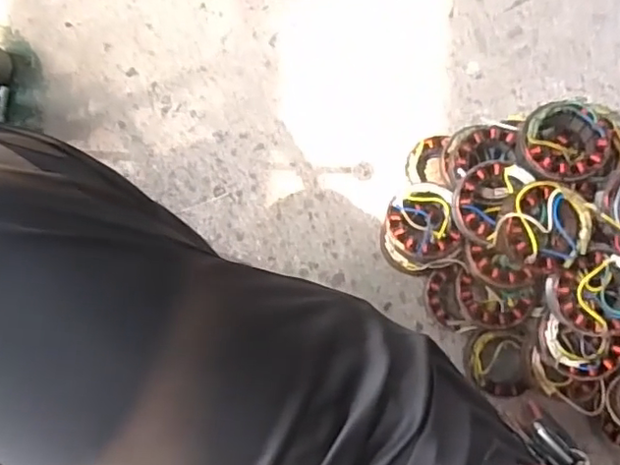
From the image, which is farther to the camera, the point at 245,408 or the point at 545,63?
the point at 545,63

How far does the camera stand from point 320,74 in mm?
793

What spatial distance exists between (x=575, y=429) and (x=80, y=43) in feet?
2.720

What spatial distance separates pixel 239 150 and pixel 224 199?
2.72 inches

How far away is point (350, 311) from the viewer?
39.9 cm

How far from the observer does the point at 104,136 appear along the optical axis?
0.809 m

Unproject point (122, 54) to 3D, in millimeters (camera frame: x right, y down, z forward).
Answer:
(-265, -250, 819)

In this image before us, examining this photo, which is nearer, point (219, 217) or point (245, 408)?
point (245, 408)

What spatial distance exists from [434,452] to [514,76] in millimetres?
594

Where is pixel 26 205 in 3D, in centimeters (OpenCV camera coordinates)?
(-14.0, -1.3, 28.4)

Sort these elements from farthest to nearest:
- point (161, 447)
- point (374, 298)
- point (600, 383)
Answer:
point (374, 298) > point (600, 383) > point (161, 447)

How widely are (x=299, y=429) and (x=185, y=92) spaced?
0.602 meters

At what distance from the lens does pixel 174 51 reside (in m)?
0.816

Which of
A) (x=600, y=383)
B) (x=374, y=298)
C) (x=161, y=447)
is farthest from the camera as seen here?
(x=374, y=298)

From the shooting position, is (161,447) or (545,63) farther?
(545,63)

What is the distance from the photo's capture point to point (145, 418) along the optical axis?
0.287 m

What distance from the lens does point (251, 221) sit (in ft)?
2.537

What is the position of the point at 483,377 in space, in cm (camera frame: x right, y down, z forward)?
(20.2, 17.0, 68.3)

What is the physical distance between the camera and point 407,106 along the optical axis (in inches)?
30.72

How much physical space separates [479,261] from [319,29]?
1.278 ft

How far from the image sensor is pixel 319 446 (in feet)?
1.022

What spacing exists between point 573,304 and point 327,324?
0.336 metres

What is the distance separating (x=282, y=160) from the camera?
785mm
